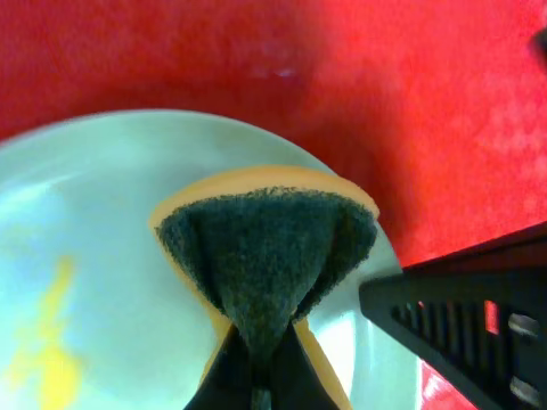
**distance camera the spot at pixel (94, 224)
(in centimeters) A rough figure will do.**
Around 12 centimeters

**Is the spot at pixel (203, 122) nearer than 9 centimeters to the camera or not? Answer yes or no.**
No

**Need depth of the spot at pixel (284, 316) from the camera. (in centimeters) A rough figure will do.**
Around 8 centimeters

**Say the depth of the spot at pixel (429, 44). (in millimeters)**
Around 198 millimeters

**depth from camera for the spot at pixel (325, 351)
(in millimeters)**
Around 157 millimeters

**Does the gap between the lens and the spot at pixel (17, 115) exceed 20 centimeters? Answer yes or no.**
No

